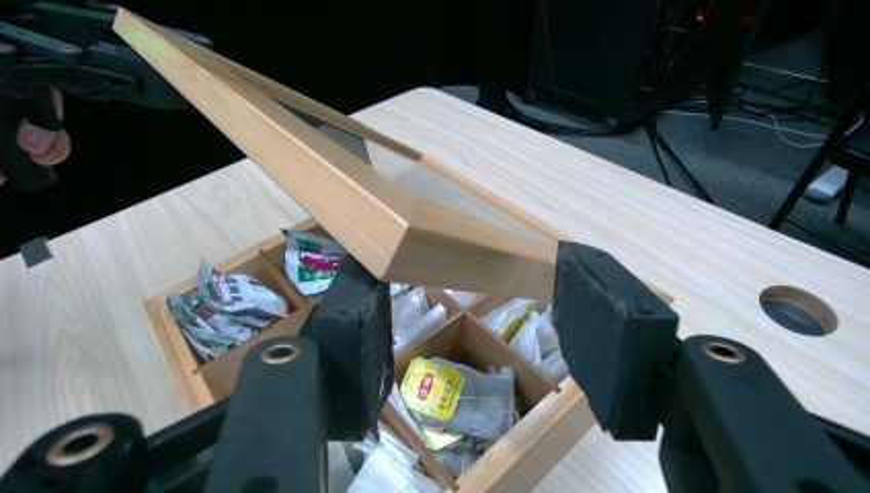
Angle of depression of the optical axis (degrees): 42
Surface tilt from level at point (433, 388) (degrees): 19
